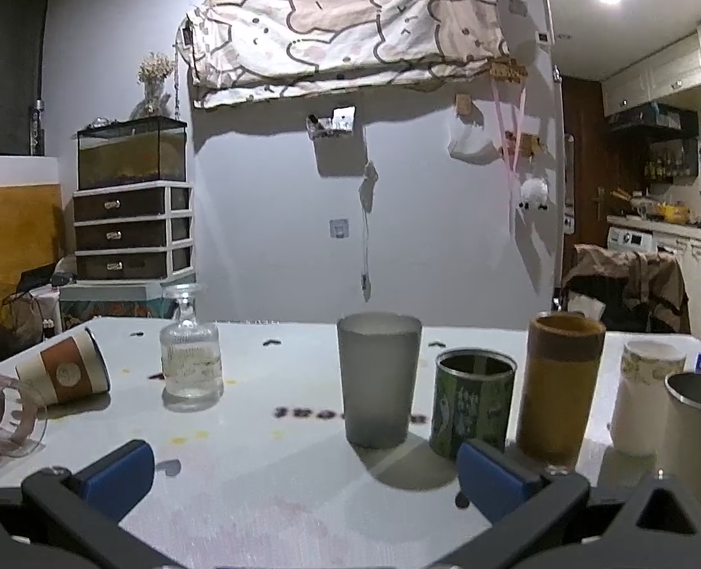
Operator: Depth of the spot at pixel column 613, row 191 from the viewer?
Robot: Looks like 10 feet.
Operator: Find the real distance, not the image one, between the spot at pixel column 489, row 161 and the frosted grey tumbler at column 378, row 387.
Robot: roughly 4 feet
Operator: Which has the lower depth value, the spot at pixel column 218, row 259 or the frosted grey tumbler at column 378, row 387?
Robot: The closer one is the frosted grey tumbler at column 378, row 387.
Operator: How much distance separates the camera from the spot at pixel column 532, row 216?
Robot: Looks like 4 feet.
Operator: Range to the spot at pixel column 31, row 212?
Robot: I'd estimate 4 feet.
